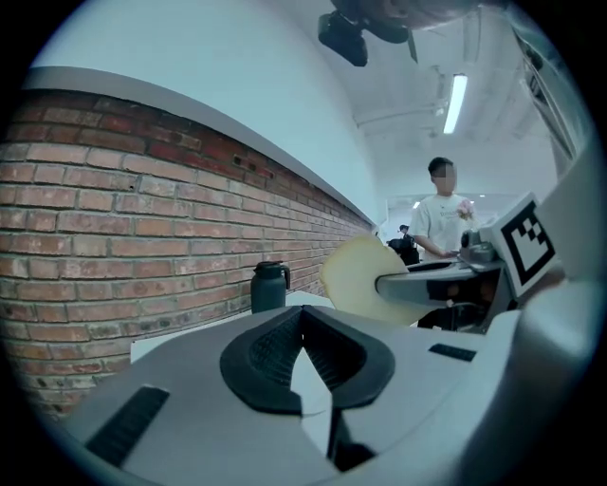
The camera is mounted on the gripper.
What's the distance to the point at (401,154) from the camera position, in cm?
Roughly 246.4 cm

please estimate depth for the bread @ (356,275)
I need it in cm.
Roughly 16.4 cm

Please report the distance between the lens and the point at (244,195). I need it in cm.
Roughly 53.1 cm

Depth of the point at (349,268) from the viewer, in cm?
Roughly 16.7 cm

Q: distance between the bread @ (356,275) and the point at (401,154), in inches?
Roughly 143.8 in

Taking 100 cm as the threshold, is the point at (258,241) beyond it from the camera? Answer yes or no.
No

